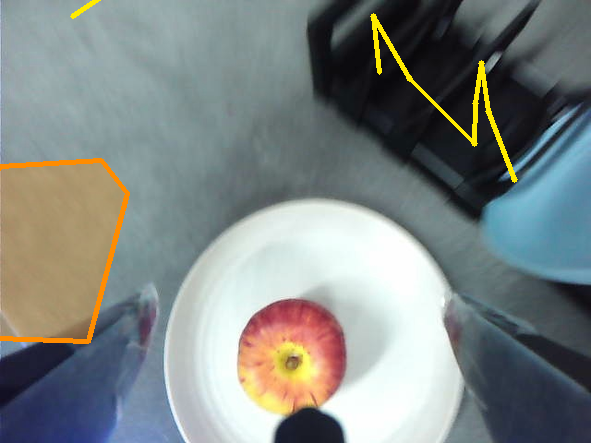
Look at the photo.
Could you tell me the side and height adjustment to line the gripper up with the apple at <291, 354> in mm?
6 left, then 84 down

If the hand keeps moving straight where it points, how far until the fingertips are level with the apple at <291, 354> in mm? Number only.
76

